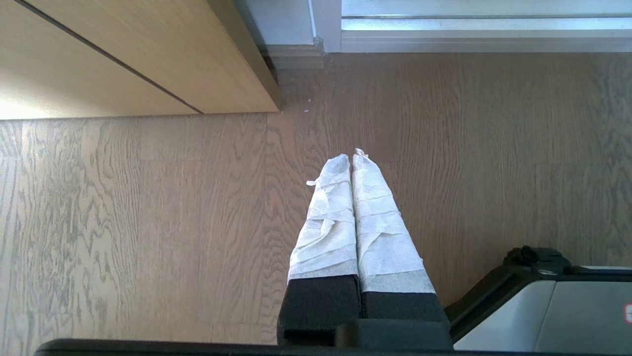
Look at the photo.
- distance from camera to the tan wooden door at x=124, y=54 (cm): 37.2
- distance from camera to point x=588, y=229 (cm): 60.8
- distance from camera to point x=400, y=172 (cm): 63.0
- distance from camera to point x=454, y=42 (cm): 60.3
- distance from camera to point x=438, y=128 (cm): 63.0
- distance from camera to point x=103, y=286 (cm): 64.9
